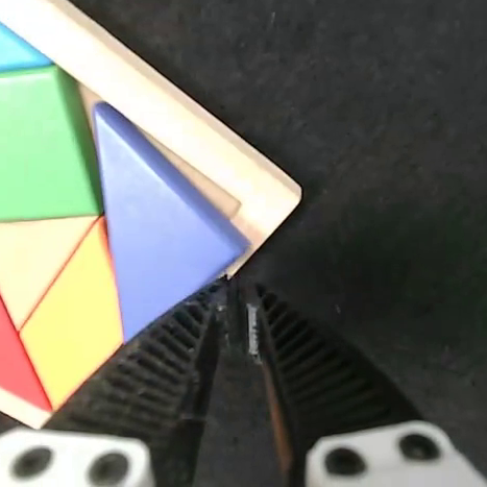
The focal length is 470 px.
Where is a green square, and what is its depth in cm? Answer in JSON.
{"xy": [18, 153], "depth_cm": 11.2}
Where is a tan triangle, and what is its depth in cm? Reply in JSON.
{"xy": [25, 252], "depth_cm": 12.6}
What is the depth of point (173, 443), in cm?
8.1
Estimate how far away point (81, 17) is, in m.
0.104
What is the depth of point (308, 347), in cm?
10.1
